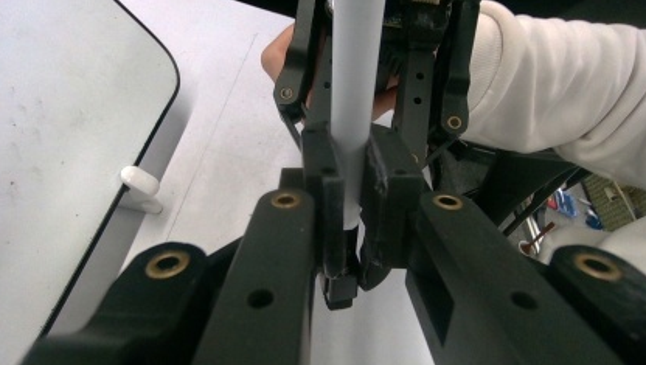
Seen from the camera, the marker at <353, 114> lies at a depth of 9.3 cm.
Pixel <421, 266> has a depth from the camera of 7.8 cm.
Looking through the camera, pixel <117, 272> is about 19.5 cm away.
